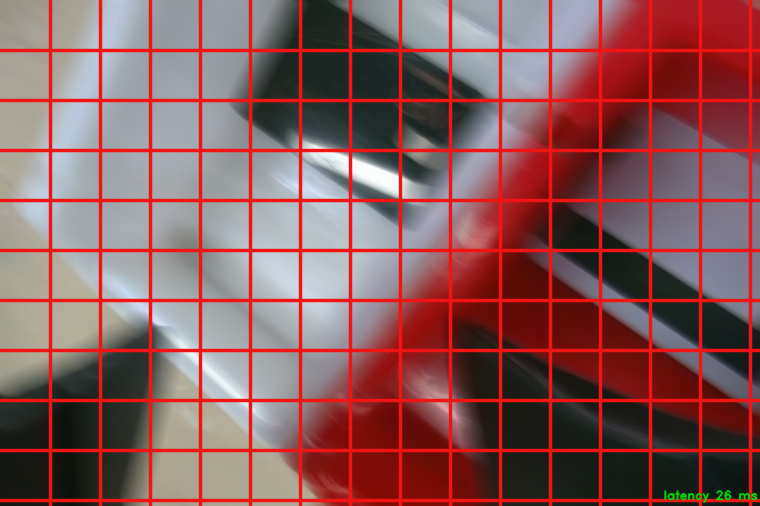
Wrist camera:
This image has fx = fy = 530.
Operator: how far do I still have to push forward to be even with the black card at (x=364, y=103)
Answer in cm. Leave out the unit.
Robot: 9.3
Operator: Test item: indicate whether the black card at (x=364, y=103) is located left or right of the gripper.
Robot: right
